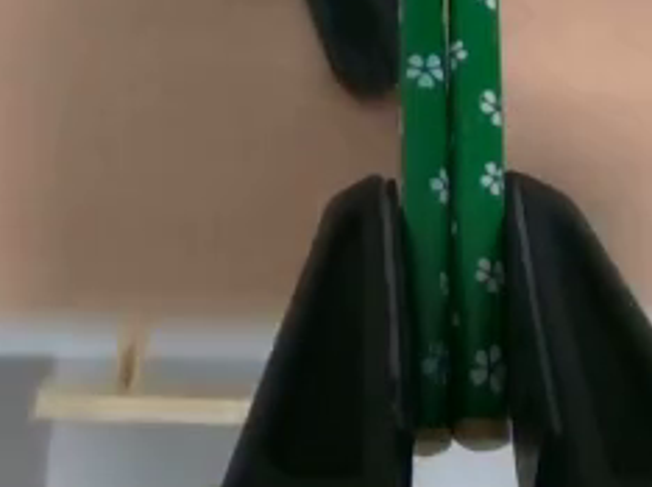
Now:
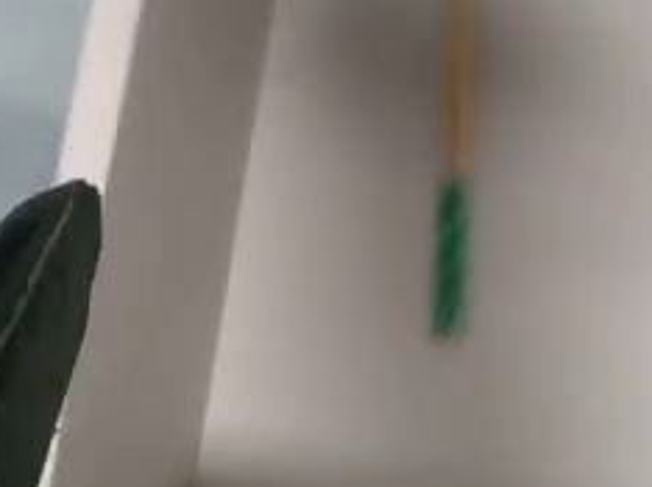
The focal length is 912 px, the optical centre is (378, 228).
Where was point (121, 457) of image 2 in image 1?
out of view
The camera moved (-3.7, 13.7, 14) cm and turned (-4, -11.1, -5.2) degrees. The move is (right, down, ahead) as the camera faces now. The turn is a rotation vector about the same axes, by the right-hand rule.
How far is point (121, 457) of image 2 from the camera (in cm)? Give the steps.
In image 1: out of view, so can't triangulate
Estimated depth ≈ 31.4 cm
